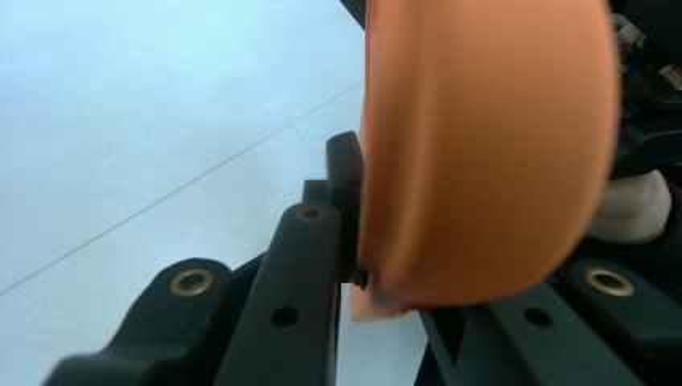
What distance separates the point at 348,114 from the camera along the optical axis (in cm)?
34.6

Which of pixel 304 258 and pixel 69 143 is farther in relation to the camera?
pixel 69 143

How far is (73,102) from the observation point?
0.185m

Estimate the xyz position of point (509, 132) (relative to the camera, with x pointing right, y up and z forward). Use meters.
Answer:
(0.020, 0.007, 0.042)

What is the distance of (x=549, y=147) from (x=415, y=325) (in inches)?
10.18

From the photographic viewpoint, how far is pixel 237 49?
28.8 centimetres

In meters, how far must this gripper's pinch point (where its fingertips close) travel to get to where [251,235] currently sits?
0.129

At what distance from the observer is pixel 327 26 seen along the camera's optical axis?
1.325ft

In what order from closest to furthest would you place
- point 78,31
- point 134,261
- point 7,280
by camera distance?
point 7,280, point 134,261, point 78,31

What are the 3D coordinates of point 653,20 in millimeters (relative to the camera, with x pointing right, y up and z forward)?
(131, 73, 145)

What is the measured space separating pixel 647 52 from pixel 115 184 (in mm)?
259

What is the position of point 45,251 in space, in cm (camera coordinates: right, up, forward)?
(-12.7, -2.5, 14.9)

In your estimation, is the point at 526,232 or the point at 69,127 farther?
the point at 69,127

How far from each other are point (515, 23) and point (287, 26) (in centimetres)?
35.1

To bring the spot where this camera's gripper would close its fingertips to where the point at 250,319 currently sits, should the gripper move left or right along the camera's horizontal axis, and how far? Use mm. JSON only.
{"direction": "left", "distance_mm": 19}

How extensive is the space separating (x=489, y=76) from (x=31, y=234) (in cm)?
18.8

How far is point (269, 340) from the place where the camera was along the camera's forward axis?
5.0 cm

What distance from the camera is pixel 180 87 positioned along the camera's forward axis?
23.4cm

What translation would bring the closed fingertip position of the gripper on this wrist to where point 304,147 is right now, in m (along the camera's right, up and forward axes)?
(-0.034, 0.033, 0.178)

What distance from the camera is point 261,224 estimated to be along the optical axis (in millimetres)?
225

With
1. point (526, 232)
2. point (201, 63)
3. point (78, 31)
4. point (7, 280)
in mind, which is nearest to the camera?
point (526, 232)

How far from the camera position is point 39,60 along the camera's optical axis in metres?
0.184

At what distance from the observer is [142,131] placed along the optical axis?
0.665 feet

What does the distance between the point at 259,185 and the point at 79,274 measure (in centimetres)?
11.2

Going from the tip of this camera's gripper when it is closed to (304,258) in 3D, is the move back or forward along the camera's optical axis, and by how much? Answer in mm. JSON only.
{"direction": "back", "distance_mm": 41}

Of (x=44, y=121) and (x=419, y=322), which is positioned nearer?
(x=44, y=121)

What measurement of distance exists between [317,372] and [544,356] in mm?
32
